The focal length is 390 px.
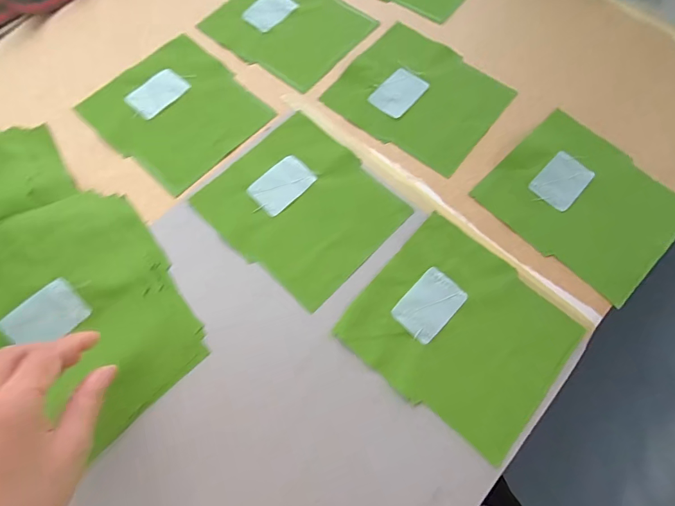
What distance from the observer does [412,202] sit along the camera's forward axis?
38.2 centimetres

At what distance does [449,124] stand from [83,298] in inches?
15.07

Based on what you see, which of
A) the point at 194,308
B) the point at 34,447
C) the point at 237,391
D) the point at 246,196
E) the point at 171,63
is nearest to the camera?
the point at 34,447

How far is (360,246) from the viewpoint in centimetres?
36.6

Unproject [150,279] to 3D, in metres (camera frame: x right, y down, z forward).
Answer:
(-0.168, 0.024, 0.352)

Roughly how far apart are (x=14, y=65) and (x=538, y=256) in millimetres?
584

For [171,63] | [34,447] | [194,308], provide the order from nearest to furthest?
[34,447], [194,308], [171,63]

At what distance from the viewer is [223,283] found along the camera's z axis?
0.353m

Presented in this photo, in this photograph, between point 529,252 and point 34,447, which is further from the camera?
point 529,252

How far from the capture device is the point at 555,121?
407mm

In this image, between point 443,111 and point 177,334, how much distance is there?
340 millimetres

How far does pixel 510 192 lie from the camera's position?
0.389 m

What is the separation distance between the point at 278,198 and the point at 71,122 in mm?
239

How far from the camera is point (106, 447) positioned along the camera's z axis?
0.981 ft

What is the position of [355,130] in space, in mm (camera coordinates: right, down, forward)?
(19, -131, 416)

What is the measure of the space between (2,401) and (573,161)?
49.2 cm

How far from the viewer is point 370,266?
359 mm

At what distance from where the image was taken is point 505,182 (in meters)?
0.387

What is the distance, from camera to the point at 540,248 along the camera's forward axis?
379mm

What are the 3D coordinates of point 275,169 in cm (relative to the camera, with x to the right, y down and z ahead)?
(-6.3, -8.4, 39.4)

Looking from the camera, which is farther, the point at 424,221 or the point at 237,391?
the point at 424,221

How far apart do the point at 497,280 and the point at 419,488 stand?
0.184 metres

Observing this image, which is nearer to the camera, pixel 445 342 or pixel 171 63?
pixel 445 342
